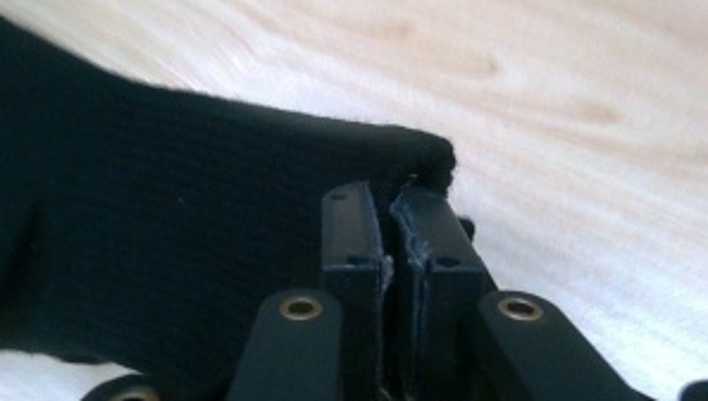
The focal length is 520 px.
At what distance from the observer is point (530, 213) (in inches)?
7.32

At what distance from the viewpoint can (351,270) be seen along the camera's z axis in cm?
7.6

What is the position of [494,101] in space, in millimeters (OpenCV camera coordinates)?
(55, -39, 209)

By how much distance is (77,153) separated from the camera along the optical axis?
186 millimetres

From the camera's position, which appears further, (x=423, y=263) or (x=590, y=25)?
(x=590, y=25)

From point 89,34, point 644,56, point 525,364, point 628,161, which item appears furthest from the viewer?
point 89,34

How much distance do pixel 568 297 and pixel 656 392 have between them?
3.6 cm

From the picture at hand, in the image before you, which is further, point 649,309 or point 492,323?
point 649,309

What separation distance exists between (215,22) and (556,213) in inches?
6.63

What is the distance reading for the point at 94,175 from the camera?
0.596 feet

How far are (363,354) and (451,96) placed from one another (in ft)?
0.50

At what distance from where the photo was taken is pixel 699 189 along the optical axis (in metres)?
0.19

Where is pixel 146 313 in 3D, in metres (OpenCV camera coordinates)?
(-0.066, 0.036, 0.160)

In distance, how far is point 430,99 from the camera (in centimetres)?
21.1

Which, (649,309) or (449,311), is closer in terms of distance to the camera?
(449,311)

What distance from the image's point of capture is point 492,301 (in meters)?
0.07

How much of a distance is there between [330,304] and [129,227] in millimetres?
122

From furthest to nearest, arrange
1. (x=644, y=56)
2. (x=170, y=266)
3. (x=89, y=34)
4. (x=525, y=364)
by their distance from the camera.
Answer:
(x=89, y=34) > (x=644, y=56) > (x=170, y=266) > (x=525, y=364)

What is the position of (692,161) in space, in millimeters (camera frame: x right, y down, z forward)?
(123, -14, 193)

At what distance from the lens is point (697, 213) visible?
184 mm

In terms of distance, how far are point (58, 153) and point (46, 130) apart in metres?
0.01

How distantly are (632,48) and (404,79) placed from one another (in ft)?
0.31

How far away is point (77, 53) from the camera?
0.23 m
